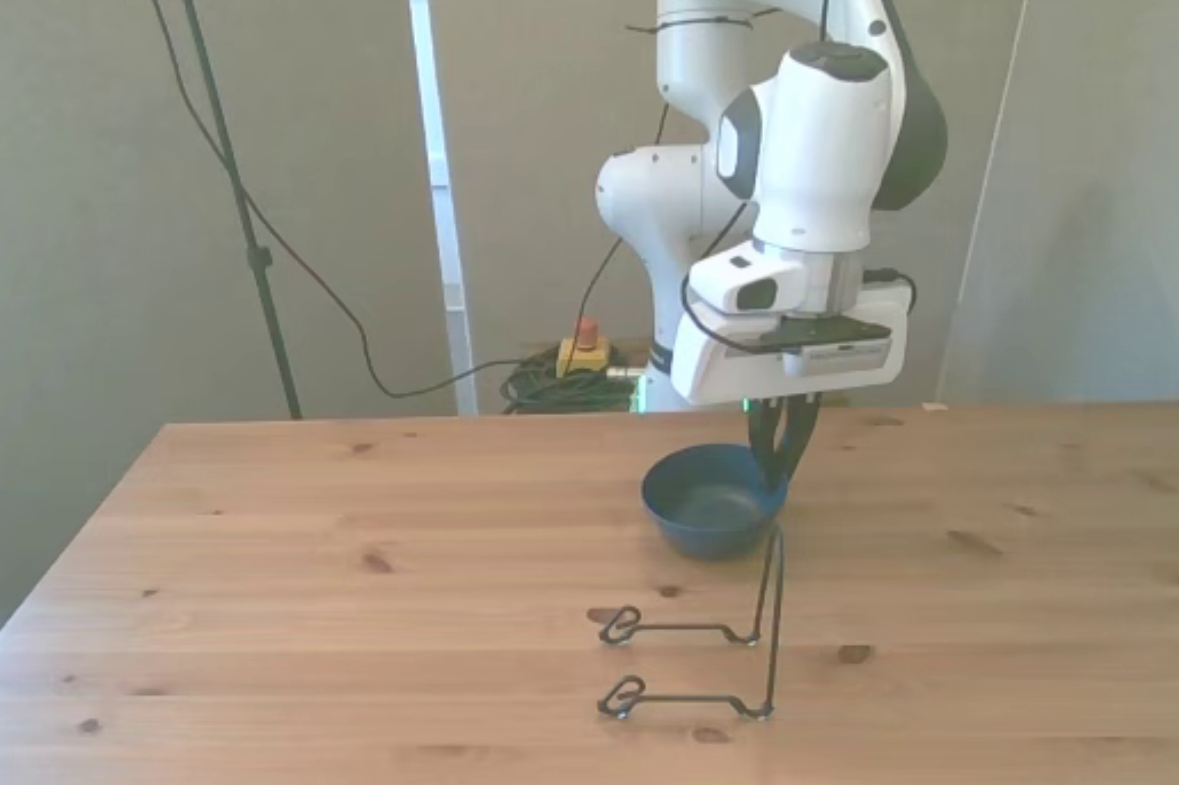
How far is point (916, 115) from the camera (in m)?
0.692
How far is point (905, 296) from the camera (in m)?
0.728
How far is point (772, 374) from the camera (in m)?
0.708
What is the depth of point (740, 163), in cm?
67.7
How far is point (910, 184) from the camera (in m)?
0.709
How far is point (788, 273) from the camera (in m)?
0.649
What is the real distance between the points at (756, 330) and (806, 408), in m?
0.103
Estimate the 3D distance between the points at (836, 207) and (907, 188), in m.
0.125
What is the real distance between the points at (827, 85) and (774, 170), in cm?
6.4
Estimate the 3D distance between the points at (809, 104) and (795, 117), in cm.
1.2
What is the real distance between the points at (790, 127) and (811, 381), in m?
0.200
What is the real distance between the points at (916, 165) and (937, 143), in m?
0.024
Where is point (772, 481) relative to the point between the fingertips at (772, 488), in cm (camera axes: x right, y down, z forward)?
-0.4, -0.6, -1.8
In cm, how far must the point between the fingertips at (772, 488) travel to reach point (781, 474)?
2.0
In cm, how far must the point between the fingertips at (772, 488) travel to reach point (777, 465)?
3.2
